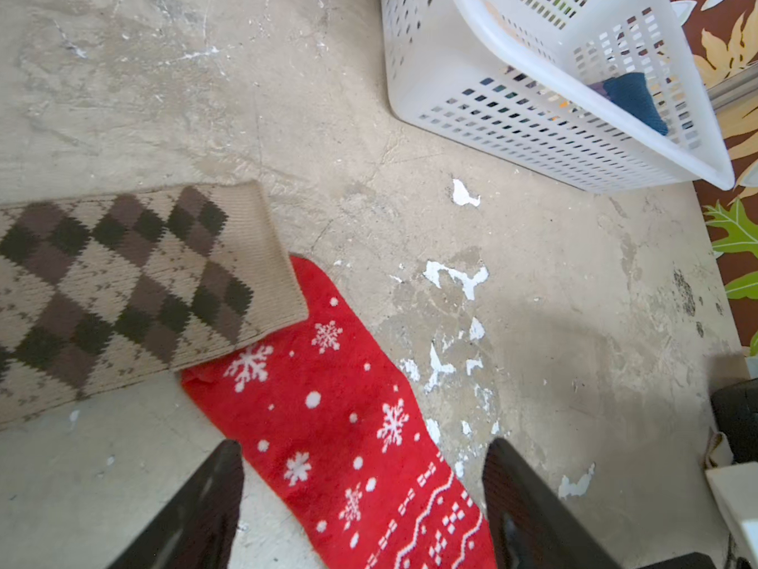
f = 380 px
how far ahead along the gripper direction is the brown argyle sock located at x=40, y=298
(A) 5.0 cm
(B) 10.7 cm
(A) 5.0 cm

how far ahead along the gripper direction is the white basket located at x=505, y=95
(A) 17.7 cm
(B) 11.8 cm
(A) 17.7 cm

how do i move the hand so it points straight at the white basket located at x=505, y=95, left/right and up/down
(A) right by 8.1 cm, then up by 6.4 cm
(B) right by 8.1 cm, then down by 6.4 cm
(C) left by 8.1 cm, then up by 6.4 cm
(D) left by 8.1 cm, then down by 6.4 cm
(A) right by 8.1 cm, then up by 6.4 cm

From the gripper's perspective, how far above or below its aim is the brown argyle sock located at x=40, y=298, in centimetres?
up by 1.3 cm

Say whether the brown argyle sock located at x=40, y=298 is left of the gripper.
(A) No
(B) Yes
(B) Yes

